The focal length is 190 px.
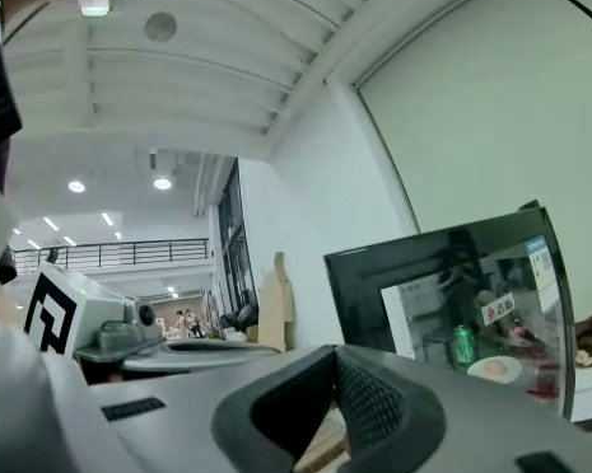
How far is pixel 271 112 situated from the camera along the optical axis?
2.018 meters

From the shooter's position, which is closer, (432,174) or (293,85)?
(432,174)

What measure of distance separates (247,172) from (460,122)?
9.806 feet

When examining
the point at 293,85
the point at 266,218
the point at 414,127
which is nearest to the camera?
the point at 414,127

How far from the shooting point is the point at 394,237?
37.81 inches

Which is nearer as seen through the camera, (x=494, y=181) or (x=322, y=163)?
(x=494, y=181)

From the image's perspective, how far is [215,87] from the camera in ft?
5.163

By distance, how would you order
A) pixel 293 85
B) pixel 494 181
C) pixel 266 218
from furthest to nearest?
pixel 266 218
pixel 293 85
pixel 494 181

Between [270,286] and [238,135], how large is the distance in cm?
174.5

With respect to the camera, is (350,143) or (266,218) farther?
(266,218)

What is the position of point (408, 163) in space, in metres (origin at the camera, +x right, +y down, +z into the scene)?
(0.696, -0.484, 1.059)

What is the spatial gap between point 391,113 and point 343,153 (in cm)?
46.5

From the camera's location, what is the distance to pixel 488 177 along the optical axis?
0.660m

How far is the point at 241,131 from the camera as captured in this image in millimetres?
2114

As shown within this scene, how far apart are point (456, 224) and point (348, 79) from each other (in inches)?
58.96

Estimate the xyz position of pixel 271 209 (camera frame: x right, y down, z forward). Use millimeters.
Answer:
(-289, -324, 2309)

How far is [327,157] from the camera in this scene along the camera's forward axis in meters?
1.457

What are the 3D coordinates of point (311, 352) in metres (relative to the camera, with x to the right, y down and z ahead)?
(0.006, 0.062, 0.092)

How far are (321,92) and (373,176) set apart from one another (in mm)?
1112

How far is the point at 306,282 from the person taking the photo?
1680mm

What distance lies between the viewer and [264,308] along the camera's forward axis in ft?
7.163

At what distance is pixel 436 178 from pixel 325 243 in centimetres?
89.6

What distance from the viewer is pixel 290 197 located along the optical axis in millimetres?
1925
